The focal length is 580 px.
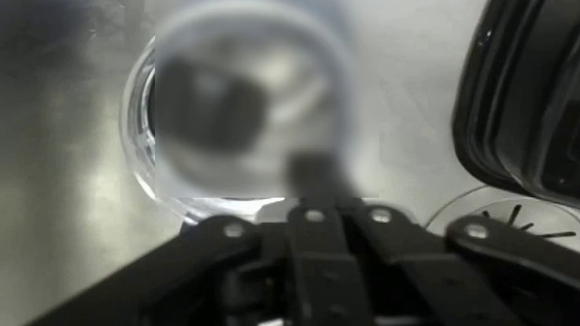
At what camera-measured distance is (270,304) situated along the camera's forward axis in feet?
0.423

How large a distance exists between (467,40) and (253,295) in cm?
22.2

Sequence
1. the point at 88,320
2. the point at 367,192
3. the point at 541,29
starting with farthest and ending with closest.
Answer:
1. the point at 367,192
2. the point at 541,29
3. the point at 88,320

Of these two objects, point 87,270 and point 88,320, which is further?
point 87,270

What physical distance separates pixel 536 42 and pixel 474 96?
44 mm

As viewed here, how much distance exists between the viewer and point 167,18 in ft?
0.995

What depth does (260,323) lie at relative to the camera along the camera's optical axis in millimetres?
129

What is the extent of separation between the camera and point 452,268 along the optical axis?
0.107m

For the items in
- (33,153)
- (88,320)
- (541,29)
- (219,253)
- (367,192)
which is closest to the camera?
(88,320)

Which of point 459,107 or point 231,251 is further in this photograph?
point 459,107

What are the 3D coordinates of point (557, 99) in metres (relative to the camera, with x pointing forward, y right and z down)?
(0.267, 0.115, -0.028)

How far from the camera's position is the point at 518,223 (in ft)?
1.170

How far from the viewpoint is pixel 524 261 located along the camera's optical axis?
0.119 metres

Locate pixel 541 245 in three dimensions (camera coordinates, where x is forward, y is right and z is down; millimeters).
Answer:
(125, 50, 16)

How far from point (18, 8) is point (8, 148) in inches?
2.79

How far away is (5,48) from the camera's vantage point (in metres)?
0.260

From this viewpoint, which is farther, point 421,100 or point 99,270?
point 99,270

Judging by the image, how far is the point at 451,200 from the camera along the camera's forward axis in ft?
1.145

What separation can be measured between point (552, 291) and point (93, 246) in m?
0.316

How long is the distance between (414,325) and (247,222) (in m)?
0.040

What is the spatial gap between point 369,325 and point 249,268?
3.7cm

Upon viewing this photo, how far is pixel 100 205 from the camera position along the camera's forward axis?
360mm

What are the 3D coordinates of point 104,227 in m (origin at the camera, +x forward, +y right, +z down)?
(0.369, -0.121, 0.043)
